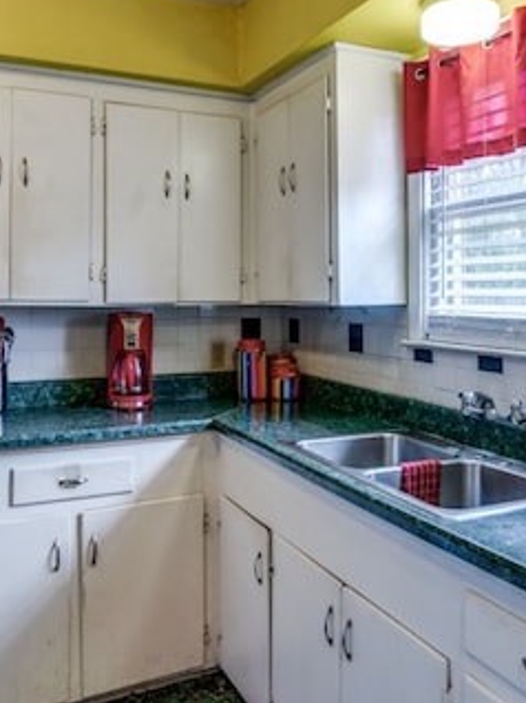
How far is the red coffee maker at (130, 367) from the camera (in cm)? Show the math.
Opposite edges: (130, 311), (129, 411)
Physical span ≈ 37.4 cm
Apparent span = sqrt((130 - 129)^2 + (411 - 311)^2) = 100 px
Focal length ≈ 680 px
Depth = focal length * physical span / apparent span = 680 * 37.4 / 100 = 254.3 cm
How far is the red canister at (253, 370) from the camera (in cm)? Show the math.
Opposite edges: (249, 338), (253, 403)
Physical span ≈ 26.3 cm
Apparent span = sqrt((253 - 249)^2 + (403 - 338)^2) = 65 px
Depth = focal length * physical span / apparent span = 680 * 26.3 / 65 = 275.1 cm
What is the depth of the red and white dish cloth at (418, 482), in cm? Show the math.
Opposite edges: (433, 459), (433, 505)
Physical span ≈ 12.5 cm
Apparent span = 505 - 459 = 46 px
Depth = focal length * physical span / apparent span = 680 * 12.5 / 46 = 184.8 cm
